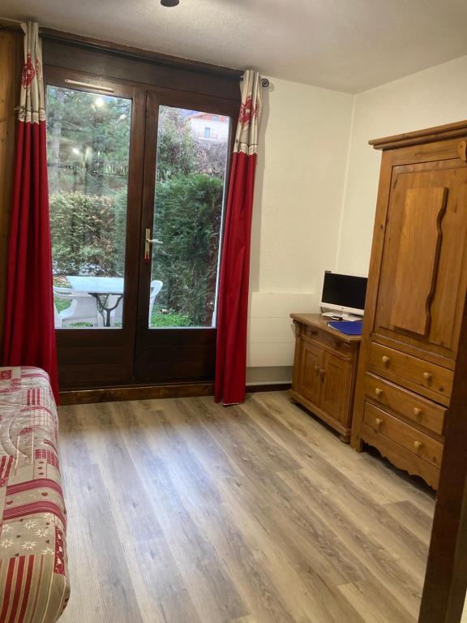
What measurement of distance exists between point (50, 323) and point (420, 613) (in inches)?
112

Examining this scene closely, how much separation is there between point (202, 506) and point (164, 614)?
698mm

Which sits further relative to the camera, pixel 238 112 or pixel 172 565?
pixel 238 112

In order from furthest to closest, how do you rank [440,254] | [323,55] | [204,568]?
[323,55] > [440,254] > [204,568]

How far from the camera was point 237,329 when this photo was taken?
147 inches

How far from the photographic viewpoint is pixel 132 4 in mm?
2619

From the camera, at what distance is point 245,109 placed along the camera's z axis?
3.53 metres

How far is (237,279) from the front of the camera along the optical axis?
12.1 ft

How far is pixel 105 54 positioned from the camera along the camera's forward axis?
10.7ft

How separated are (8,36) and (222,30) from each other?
4.39 ft

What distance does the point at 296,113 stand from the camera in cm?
382

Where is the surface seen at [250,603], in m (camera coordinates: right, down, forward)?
(0.06, 1.06, 1.77)

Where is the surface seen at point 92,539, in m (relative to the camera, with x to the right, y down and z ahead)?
(-0.60, 0.97, 2.06)

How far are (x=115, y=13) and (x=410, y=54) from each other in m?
1.77

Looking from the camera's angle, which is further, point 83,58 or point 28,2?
point 83,58

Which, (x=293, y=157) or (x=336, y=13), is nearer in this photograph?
(x=336, y=13)

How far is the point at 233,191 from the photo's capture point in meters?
3.58

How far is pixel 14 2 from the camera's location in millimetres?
2732

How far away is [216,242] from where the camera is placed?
383 cm

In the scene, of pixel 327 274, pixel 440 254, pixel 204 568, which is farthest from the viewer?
pixel 327 274

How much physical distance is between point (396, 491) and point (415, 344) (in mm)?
807

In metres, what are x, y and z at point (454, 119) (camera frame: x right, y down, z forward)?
(1.36, -1.18, 2.99)

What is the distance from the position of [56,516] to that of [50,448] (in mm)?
397
